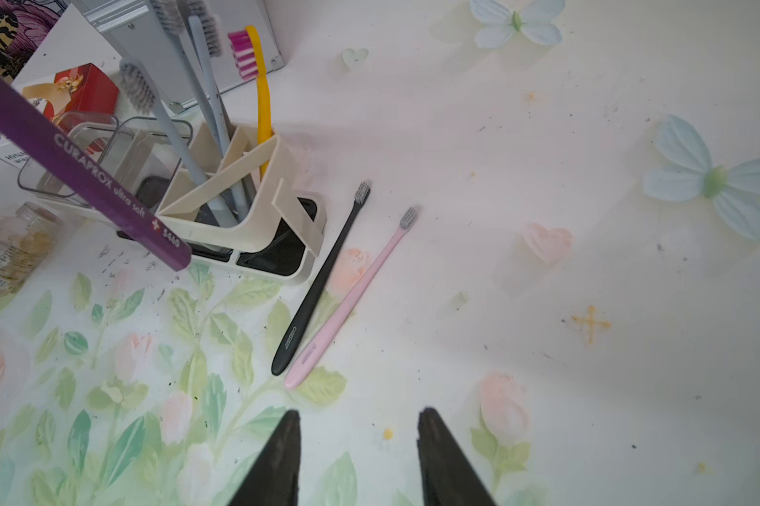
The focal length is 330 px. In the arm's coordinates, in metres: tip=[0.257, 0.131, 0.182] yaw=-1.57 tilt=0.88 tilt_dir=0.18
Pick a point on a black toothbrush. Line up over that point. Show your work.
Black toothbrush: pixel (297, 327)
Where the gripper would land: (406, 398)
Error right in the image ≈ -0.093 m
Error up in the image ≈ 0.052 m
Image right, in the arm's axes = (cos(yaw), sin(yaw)) = (cos(-1.57), sin(-1.57)) = (0.001, -1.000)
Image up, in the arm's axes = (-sin(yaw), cos(yaw)) = (1.000, 0.001)
Move = error right · image right + error up · image up = -0.093 · (0.001, -1.000) + 0.052 · (1.000, 0.001) = (0.052, 0.093) m
Target = tip + move = (0.257, 0.131) + (0.052, 0.093) = (0.309, 0.224) m
Distance to move = √(0.052² + 0.093²) = 0.107 m
Lined up to begin with (within 0.02 m)? 0.107 ≥ 0.02, so no
